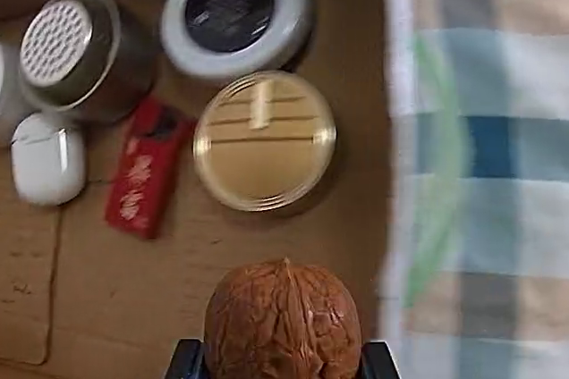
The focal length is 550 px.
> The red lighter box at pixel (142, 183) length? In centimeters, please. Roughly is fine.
Probably 7 cm.
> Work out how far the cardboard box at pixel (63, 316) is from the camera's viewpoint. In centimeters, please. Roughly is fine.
Roughly 29 cm.
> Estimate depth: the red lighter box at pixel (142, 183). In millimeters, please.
Roughly 269 mm.
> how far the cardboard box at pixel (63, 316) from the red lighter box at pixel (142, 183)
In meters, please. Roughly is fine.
Close to 0.09 m.
